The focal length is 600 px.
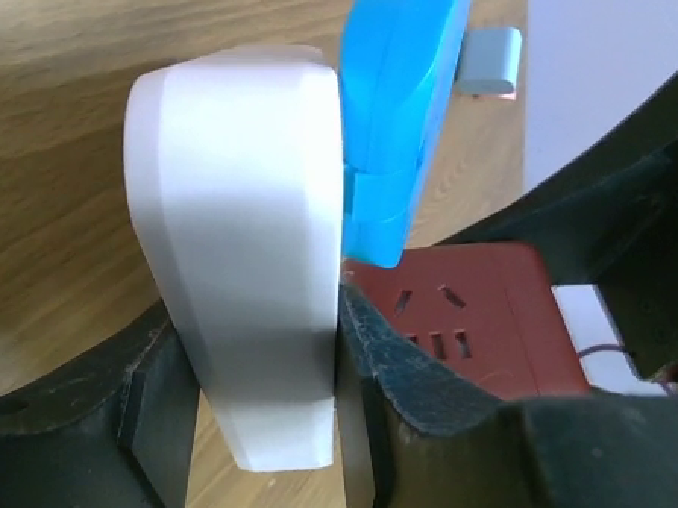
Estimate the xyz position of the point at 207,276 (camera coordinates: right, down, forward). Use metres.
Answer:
(-0.022, 0.004, 0.097)

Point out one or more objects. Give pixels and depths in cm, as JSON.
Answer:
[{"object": "bright blue adapter", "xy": [410, 37], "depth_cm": 9.9}, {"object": "dark red cube plug", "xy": [487, 316], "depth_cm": 16.1}, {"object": "white power strip", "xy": [237, 203], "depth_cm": 8.6}]

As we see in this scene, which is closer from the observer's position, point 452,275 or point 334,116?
point 334,116

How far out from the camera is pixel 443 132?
1.440 ft

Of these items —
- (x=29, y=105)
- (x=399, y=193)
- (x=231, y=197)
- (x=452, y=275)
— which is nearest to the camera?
(x=231, y=197)

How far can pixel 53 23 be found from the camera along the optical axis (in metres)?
0.149

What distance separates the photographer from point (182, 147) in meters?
0.082

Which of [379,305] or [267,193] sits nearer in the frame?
[267,193]

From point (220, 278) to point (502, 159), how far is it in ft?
1.832

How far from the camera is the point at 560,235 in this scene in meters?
0.189

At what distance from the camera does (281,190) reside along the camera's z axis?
85mm

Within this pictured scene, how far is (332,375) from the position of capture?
13.0cm

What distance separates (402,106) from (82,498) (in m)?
0.072

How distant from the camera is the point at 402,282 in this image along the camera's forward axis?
0.167m

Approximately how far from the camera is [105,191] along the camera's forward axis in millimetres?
173

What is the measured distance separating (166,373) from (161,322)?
0.013 m

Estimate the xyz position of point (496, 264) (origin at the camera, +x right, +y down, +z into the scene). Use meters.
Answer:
(0.044, 0.003, 0.172)

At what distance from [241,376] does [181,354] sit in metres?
0.017
